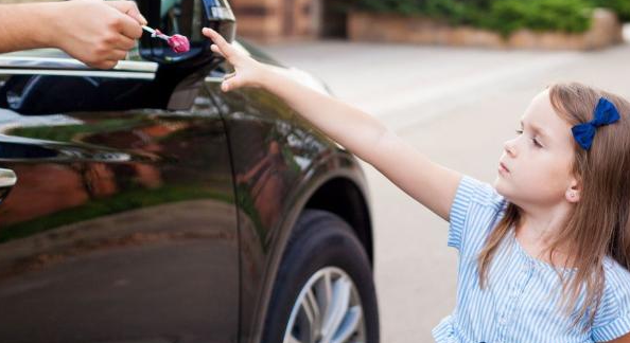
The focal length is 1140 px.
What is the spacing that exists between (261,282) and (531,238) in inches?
30.6

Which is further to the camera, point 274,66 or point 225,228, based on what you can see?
point 274,66

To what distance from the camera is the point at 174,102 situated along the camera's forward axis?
8.29 ft

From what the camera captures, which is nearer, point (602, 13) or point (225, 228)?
point (225, 228)

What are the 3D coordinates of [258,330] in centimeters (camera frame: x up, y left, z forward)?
(-39, 14, 280)

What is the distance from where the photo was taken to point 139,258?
91.7 inches

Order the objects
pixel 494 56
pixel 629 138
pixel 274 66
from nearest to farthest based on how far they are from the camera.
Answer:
1. pixel 629 138
2. pixel 274 66
3. pixel 494 56

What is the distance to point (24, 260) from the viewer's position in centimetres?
201

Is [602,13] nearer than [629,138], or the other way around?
[629,138]

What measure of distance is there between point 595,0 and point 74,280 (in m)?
25.9

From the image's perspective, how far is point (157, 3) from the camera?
2.46 meters

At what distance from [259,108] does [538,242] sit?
35.2 inches

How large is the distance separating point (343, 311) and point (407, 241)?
3.34 metres

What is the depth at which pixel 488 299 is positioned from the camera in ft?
7.38

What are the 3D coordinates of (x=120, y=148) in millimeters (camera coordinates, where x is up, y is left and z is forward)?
(46, 395, 2306)

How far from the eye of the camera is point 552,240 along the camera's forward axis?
88.0 inches

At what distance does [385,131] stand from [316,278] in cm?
84

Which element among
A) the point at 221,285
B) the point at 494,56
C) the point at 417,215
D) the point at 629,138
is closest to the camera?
the point at 629,138

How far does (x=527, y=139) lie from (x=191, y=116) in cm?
79

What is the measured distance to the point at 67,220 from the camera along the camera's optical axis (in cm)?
212

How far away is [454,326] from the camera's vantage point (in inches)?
92.8

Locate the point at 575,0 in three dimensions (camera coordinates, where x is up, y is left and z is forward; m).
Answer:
(3.55, -5.39, 23.83)

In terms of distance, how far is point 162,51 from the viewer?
2.49 m
